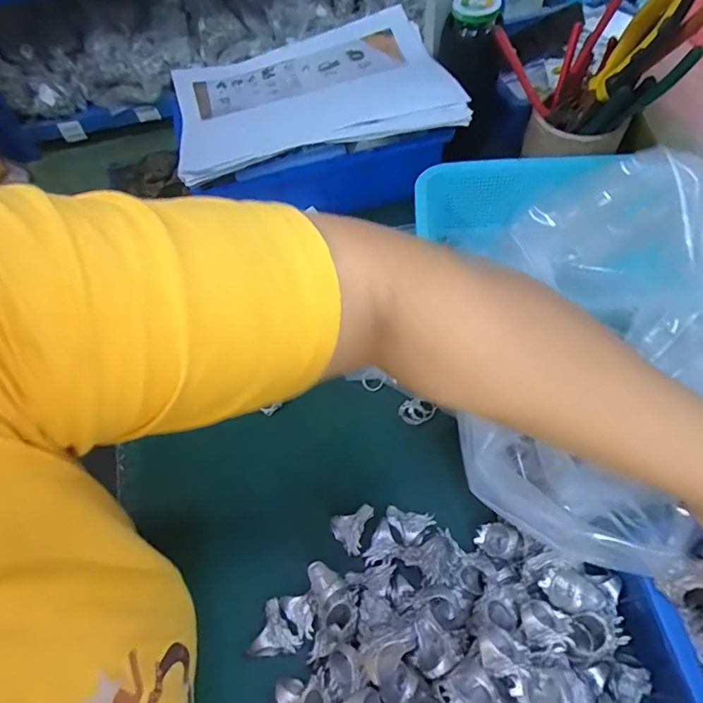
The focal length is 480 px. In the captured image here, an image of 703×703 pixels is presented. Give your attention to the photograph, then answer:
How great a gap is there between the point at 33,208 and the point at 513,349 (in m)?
0.212

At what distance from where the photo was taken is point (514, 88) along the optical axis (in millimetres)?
550

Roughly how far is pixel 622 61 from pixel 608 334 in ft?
1.215

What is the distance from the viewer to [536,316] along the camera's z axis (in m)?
0.236

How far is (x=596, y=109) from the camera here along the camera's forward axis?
482 millimetres

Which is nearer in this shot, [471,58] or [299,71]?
[471,58]

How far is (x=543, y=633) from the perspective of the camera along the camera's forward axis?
0.297 meters

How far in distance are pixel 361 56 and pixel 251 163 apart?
21.6 cm

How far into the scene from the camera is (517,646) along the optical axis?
29.8 centimetres

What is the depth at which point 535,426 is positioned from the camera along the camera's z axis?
25.7cm

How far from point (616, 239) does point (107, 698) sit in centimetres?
32.8

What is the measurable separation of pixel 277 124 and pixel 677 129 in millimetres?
455

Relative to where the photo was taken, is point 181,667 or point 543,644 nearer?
point 181,667

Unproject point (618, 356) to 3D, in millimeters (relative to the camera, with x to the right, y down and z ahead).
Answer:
(132, 2, 239)

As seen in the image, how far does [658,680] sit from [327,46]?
2.446 feet

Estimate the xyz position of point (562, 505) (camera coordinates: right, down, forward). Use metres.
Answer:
(0.137, 0.100, 0.314)

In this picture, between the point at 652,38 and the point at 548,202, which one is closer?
the point at 548,202

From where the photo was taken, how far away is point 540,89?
573mm

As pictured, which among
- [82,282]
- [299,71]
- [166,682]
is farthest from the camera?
[299,71]

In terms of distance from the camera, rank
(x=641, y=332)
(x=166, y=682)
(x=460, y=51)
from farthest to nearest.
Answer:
(x=460, y=51) > (x=641, y=332) > (x=166, y=682)

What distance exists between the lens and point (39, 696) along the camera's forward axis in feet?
0.557

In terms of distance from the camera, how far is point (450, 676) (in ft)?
0.999

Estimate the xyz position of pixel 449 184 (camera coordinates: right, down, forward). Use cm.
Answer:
(10.4, -17.7, 51.3)
